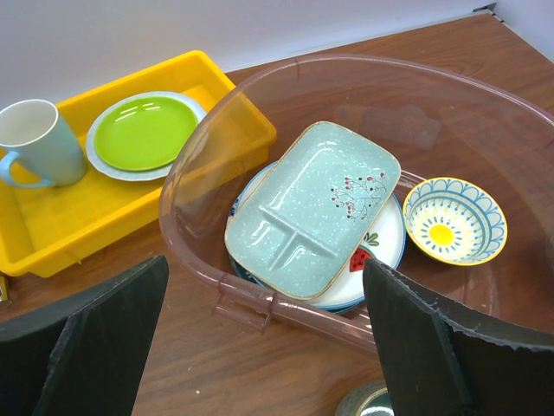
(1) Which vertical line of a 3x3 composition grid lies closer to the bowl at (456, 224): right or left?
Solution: Right
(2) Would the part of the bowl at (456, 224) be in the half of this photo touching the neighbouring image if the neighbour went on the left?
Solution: No
